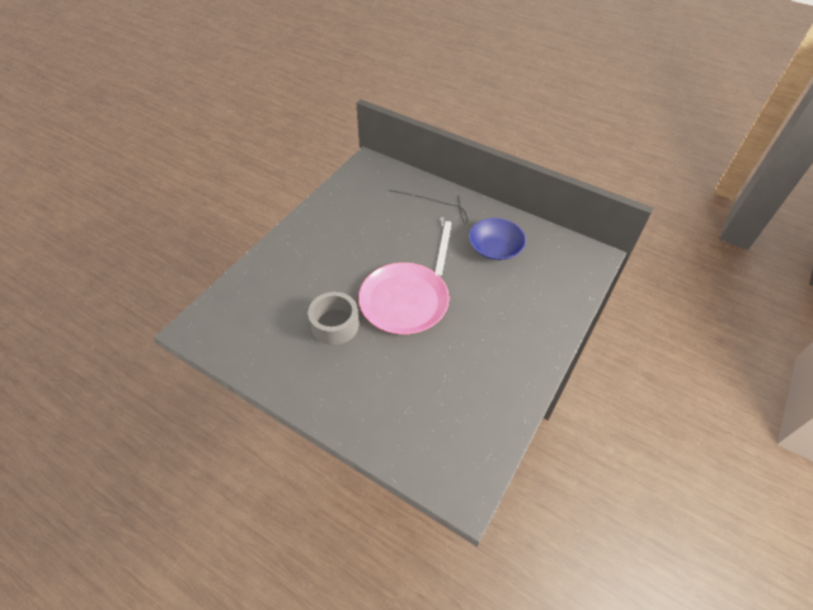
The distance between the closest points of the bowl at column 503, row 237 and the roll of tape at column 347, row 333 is 30 centimetres.
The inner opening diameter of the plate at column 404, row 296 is 18 centimetres.
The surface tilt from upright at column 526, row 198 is 0°.
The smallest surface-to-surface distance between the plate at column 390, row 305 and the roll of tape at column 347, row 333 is 1 centimetre.
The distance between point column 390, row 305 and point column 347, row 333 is 12 centimetres.
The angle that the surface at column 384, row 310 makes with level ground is 0°.
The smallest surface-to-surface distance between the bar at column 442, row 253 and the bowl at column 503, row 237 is 5 centimetres.
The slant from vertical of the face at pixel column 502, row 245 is 89°.
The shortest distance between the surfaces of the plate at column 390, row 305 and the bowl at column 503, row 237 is 10 centimetres.
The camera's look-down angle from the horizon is 53°.
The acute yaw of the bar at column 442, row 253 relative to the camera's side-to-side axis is 80°.
